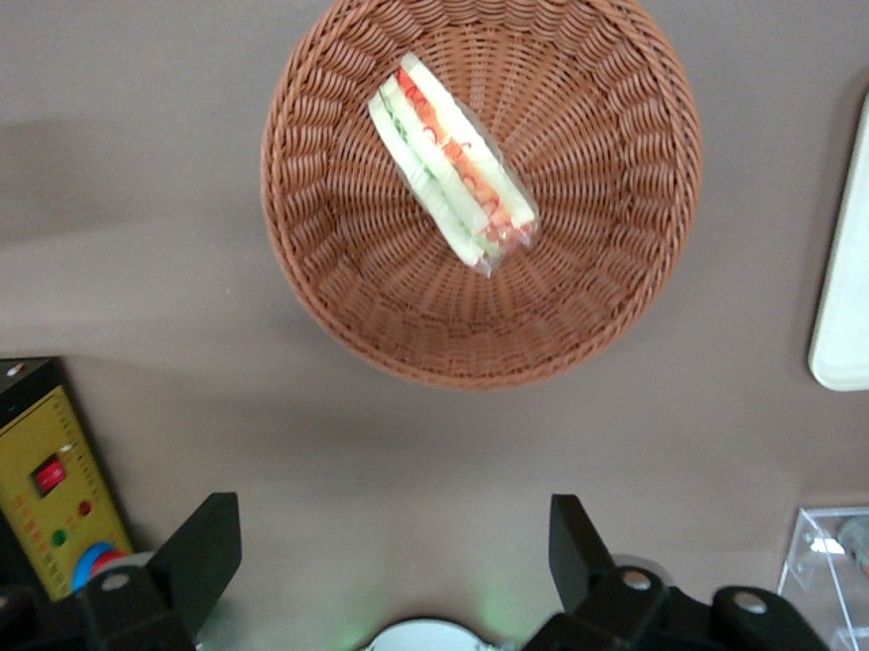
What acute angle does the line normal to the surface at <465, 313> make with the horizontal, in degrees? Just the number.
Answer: 87
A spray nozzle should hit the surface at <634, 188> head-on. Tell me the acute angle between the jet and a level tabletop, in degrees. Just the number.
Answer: 33
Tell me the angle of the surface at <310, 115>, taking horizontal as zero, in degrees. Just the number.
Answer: 63
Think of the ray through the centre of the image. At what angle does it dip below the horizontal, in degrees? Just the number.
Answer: 66
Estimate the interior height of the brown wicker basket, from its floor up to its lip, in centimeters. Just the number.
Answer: 4.5
